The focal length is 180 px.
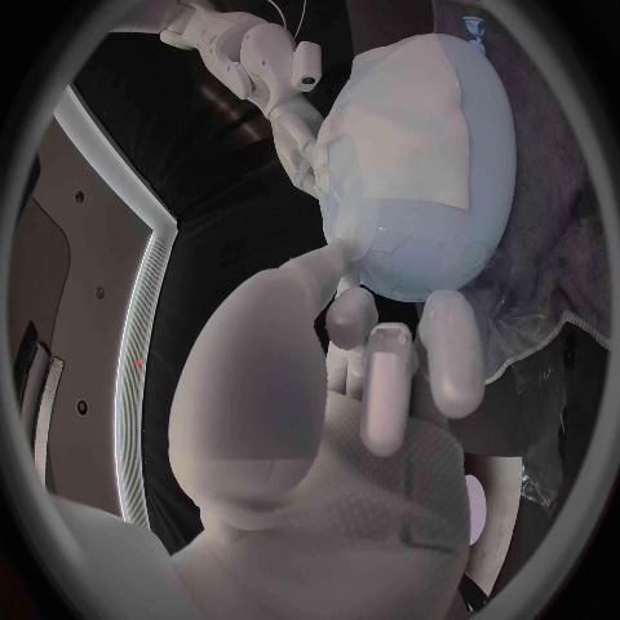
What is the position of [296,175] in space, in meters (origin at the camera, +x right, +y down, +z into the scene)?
(-0.024, -0.160, 0.228)

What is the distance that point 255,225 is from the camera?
37.93 inches

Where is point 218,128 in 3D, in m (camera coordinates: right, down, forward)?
(-0.577, -0.906, 0.771)

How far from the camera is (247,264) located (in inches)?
35.78

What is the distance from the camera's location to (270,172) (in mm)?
1040

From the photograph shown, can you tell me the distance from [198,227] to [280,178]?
0.732 meters

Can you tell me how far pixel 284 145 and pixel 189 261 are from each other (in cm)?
125.1

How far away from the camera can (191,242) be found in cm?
114.3

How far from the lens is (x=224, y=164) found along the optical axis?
97.1cm

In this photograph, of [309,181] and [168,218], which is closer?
[309,181]

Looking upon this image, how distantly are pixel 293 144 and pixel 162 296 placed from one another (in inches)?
59.36

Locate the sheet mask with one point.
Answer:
(413, 123)

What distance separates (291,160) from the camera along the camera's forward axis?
0.215 metres

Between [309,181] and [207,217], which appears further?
[207,217]

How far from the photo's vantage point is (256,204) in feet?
3.299

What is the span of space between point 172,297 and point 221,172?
32.05 inches

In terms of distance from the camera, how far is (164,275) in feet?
3.833
